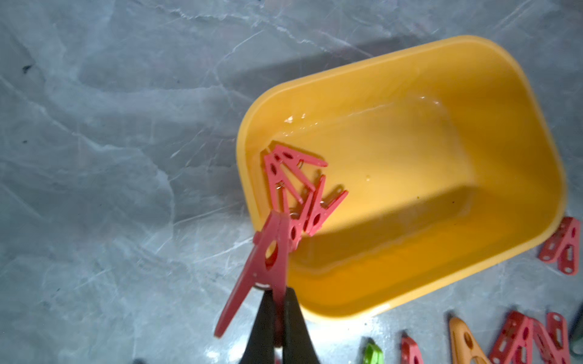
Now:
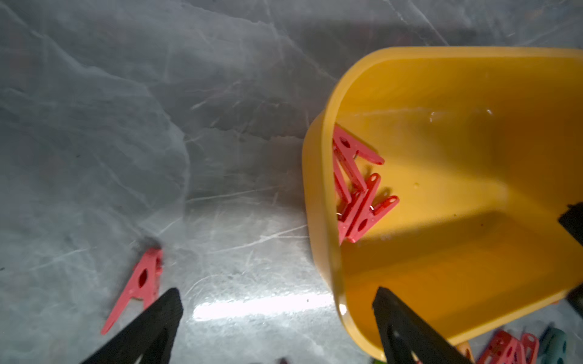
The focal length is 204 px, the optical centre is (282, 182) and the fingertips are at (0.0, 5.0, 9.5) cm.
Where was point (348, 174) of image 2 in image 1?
[299, 180]
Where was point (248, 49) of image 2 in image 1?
[206, 106]
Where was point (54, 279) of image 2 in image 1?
[89, 294]
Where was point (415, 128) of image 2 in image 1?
[357, 129]
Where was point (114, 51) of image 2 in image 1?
[118, 132]
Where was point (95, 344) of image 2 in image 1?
[118, 343]
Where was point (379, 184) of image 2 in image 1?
[324, 183]
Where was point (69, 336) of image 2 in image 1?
[100, 337]
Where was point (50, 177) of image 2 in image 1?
[84, 222]
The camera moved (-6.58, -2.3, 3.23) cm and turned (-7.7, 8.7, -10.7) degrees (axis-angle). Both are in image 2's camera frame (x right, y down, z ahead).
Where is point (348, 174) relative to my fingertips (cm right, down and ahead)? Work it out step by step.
Match in image 1: (299, 180)
Lens distortion: small
Without the rotation = (299, 180) rotated by (7.7, -8.7, 10.7) degrees = (271, 153)
Disparity in x = 271 - 348 = -77 px
Pixels from centre = 271 - 282 = -11 px
Depth = (focal length × move right - pixels from centre × move ahead) / disparity = (204 × (-6.58) - (-11) × 3.23) / (-77) = (-1342.32 - (-35.53)) / (-77) = -1306.79 / (-77) = 17.0 cm
Right of the camera = (x - centre x) × depth / focal length = (348 - 282) × 17.0 / 204 = 5.5 cm
Down from the camera = (y - centre y) × depth / focal length = (174 - 182) × 17.0 / 204 = -0.7 cm
From the fingertips = (right, down, depth) - fingertips = (5.5, -0.7, 17.0) - (0.0, 5.0, 9.5) = (5.5, -5.7, 7.5) cm
Would closing now pinch that exact spot? no
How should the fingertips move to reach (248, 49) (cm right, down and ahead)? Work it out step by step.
Match in image 1: (206, 106)
Lens distortion: small
Without the rotation = (206, 106) rotated by (7.7, -8.7, 10.7) degrees = (182, 48)
Disparity in x = 182 - 248 = -66 px
Pixels from centre = 182 - 282 = -100 px
Depth = (focal length × move right - pixels from centre × move ahead) / disparity = (204 × (-6.58) - (-100) × 3.23) / (-66) = (-1342.32 - (-323)) / (-66) = -1019.32 / (-66) = 15.4 cm
Right of the camera ≈ -2.6 cm
Down from the camera ≈ -9.4 cm
From the fingertips = (right, down, depth) - fingertips = (-2.6, -9.4, 15.4) - (0.0, 5.0, 9.5) = (-2.6, -14.4, 5.9) cm
Would closing now pinch that exact spot? no
